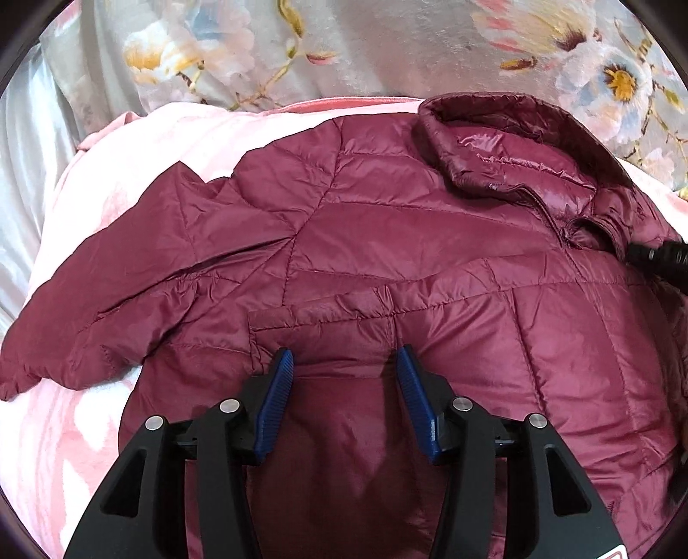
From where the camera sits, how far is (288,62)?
0.858 ft

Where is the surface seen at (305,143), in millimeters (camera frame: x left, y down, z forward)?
(35, -128, 207)

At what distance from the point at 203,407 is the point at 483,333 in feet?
0.45

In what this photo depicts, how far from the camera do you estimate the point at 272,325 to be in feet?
0.41

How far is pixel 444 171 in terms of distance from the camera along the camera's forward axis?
0.18 metres

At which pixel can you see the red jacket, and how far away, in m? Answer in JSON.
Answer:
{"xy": [387, 240], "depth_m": 0.153}

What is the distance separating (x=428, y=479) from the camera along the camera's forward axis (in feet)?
0.27

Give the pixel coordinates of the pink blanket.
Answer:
(86, 430)

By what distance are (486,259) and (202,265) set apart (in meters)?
0.17

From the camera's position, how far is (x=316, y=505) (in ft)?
0.27

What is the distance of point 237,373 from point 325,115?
30.7 centimetres

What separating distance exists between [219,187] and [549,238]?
0.859 ft

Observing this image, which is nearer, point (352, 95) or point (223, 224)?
point (223, 224)

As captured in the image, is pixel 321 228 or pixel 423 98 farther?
pixel 423 98

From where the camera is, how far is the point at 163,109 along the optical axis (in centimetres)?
28.8

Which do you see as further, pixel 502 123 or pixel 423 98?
pixel 423 98

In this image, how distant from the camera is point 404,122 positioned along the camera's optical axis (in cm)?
20.2

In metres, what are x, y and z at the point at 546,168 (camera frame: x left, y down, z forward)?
(-0.188, -0.112, 0.177)

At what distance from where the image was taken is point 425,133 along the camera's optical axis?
0.647 ft
